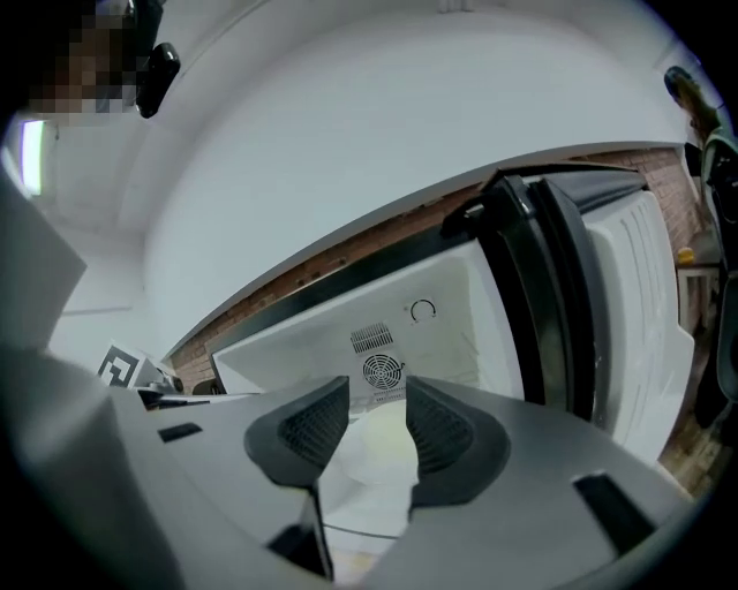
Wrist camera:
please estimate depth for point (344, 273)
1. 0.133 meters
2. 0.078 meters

1

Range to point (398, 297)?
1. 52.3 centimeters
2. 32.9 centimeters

2

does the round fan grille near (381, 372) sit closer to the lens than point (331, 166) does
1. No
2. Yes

2

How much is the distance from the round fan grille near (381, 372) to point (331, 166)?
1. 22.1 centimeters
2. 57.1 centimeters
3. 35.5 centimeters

2

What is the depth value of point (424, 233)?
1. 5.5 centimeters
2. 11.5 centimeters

2

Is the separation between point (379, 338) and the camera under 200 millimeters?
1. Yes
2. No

2

